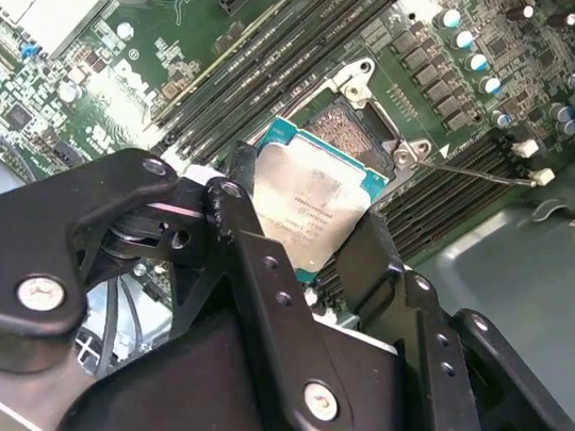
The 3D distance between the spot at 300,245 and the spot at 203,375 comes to 0.09 m.
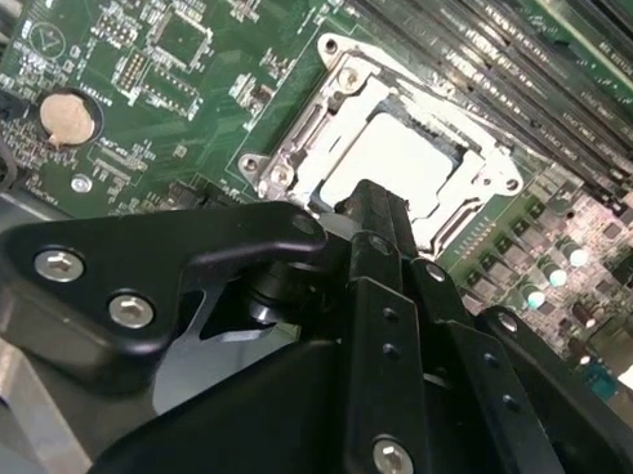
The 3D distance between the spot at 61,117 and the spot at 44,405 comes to 0.16 m.
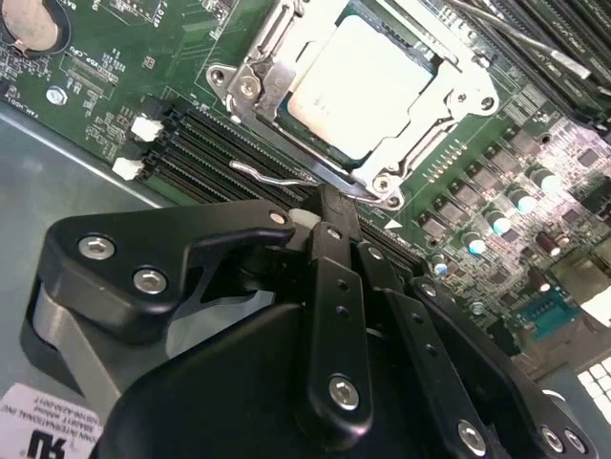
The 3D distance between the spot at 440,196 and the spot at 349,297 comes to 0.11 m.
